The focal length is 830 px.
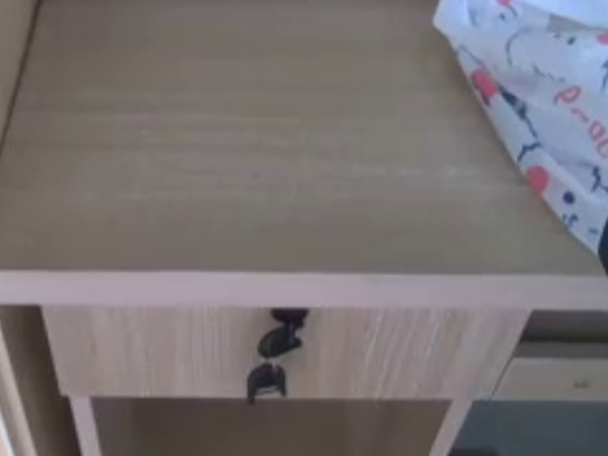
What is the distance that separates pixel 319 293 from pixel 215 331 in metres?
0.072

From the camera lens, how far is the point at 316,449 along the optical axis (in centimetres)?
100.4

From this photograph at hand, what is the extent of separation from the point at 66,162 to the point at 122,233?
6.7 cm

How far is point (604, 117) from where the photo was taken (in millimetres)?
436

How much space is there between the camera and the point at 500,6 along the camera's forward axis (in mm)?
587

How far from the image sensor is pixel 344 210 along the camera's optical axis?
1.559 ft

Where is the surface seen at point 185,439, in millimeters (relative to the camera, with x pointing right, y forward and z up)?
(-144, 989, -259)

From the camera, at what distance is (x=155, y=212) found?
0.459 m

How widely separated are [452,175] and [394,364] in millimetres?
121

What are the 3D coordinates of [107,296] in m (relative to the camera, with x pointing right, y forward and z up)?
(-0.105, 0.434, -0.037)

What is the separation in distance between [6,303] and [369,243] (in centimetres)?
19.9

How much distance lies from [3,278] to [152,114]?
5.84 inches

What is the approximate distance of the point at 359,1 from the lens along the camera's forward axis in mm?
621

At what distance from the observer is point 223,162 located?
0.492 m

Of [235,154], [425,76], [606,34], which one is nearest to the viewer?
[606,34]

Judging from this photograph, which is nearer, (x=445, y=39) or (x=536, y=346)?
(x=536, y=346)

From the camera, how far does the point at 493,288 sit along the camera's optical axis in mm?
456

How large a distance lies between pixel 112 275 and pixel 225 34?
225 millimetres

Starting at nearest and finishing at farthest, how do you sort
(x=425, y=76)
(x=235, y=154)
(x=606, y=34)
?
(x=606, y=34), (x=235, y=154), (x=425, y=76)

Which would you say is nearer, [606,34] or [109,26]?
[606,34]

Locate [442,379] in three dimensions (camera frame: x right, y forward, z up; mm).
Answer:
(87, 544, -98)

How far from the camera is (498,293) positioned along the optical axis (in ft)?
1.501

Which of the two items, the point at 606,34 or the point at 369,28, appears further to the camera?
the point at 369,28
